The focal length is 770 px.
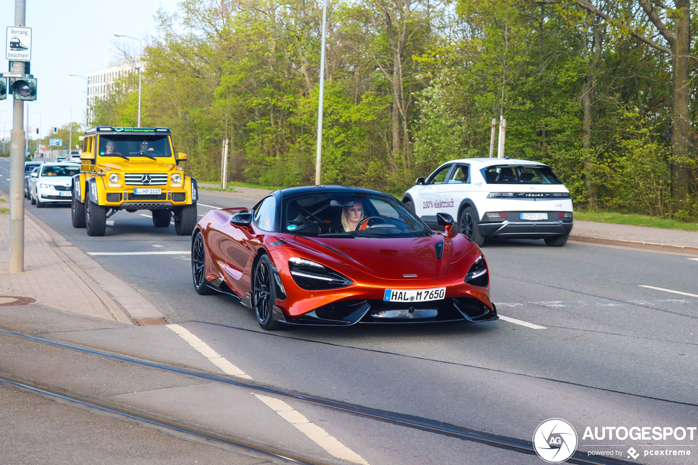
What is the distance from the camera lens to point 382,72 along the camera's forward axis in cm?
4025

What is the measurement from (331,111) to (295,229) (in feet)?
118

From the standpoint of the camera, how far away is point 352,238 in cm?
718

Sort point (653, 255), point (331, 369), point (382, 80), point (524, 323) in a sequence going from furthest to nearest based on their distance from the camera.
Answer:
1. point (382, 80)
2. point (653, 255)
3. point (524, 323)
4. point (331, 369)

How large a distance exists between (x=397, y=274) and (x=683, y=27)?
63.9 ft

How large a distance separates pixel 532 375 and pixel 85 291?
18.2 ft

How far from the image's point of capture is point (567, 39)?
27.7 m

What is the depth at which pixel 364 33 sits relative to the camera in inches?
1508

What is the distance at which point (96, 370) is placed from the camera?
18.6 feet

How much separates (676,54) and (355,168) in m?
19.7

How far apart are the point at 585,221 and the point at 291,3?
28272 millimetres

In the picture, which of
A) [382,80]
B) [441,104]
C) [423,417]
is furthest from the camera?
[382,80]

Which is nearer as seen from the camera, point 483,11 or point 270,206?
point 270,206

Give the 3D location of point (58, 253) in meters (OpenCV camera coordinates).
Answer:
(-4.82, 0.34, 12.84)

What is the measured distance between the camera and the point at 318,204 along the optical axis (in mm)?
7852

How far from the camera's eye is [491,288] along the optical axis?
9891mm

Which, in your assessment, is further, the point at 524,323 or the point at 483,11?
the point at 483,11

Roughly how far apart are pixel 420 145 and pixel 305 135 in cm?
1515

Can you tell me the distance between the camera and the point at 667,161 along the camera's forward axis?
23.5m

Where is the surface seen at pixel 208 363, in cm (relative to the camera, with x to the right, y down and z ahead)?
(-107, 100, 589)

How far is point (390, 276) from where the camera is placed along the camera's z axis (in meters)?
6.57

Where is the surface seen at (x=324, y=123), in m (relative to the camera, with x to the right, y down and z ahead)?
(-1.37, -6.08, 43.09)

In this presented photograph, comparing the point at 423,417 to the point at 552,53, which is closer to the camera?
the point at 423,417
